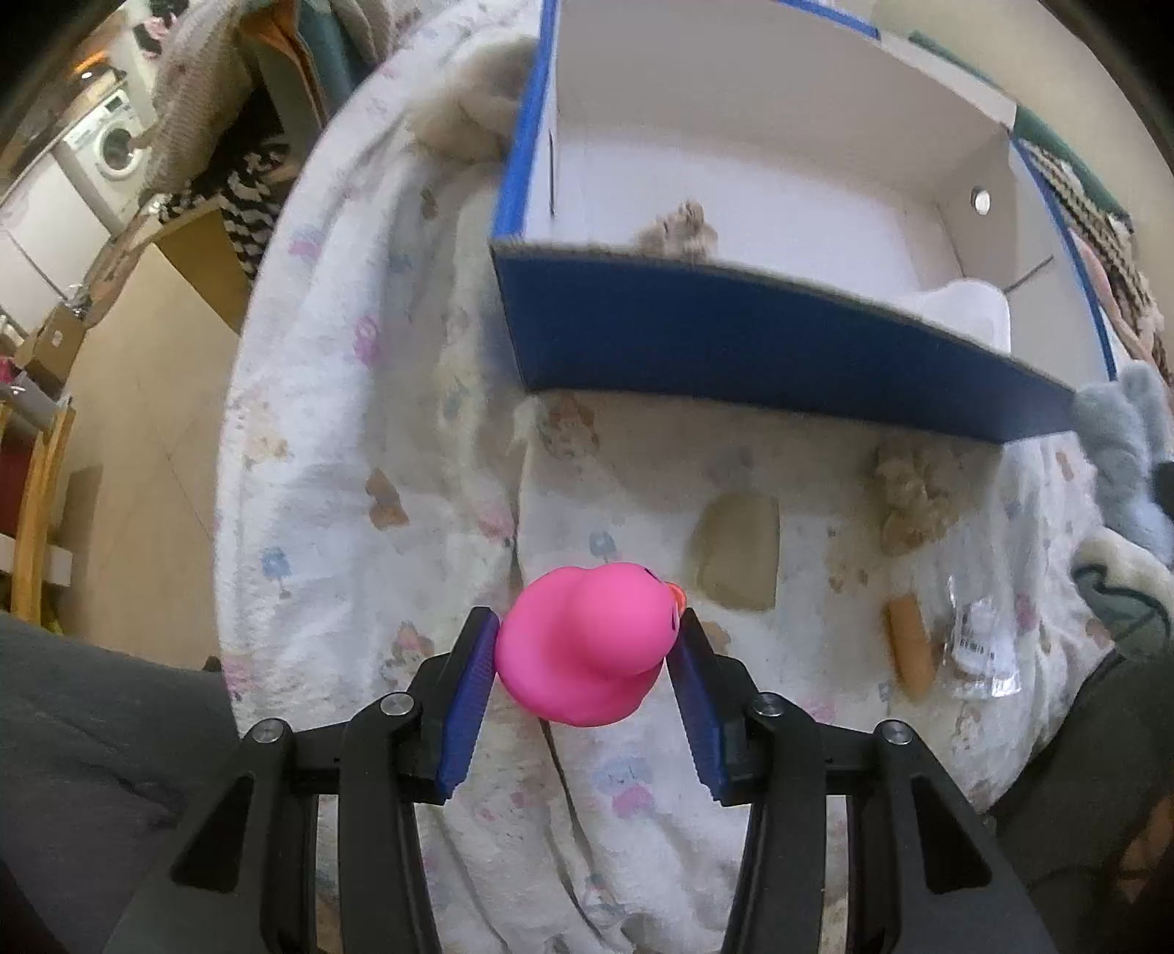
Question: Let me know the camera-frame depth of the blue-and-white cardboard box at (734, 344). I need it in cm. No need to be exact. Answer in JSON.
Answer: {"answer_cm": 14}

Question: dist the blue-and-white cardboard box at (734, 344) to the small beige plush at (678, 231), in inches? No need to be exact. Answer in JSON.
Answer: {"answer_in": 4}

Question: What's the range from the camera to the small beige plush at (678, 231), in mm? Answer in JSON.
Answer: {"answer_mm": 204}

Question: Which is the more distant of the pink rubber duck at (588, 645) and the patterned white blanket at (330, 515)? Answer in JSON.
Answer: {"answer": "patterned white blanket"}

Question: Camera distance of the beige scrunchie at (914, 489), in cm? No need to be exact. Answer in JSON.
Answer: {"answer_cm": 18}

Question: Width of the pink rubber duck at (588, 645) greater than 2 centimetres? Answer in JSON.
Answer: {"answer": true}

